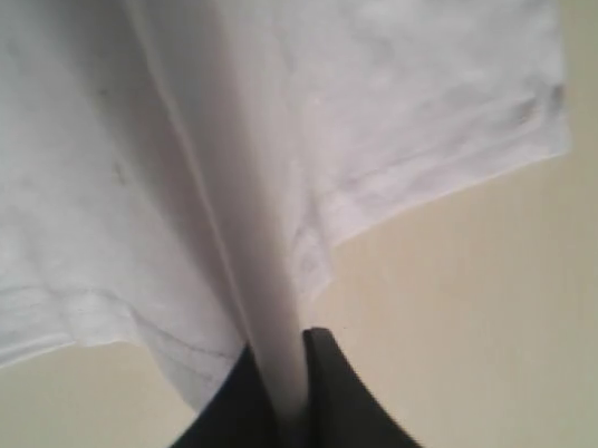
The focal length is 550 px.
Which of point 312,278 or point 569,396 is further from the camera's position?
point 569,396

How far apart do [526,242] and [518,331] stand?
0.04 metres

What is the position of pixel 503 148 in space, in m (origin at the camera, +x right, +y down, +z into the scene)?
(0.085, -0.031, 0.232)

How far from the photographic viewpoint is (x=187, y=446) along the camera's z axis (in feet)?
0.24

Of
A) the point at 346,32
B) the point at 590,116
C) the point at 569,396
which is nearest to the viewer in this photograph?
the point at 346,32

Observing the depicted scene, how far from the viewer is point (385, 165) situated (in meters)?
0.22

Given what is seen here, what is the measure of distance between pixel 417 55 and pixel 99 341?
0.531ft

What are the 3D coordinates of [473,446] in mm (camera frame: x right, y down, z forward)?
(85, 108, 272)

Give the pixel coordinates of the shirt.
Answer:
[235, 173]

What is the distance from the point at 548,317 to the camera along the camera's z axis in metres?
0.26

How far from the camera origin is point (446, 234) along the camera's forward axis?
23.6cm

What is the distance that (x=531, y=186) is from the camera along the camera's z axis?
0.24 meters

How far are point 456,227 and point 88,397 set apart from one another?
163mm

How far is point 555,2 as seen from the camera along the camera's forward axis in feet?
0.72

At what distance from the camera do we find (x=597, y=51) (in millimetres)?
230

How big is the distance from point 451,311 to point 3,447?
0.19m

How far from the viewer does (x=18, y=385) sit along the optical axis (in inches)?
7.97

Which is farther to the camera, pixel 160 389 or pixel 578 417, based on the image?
pixel 578 417
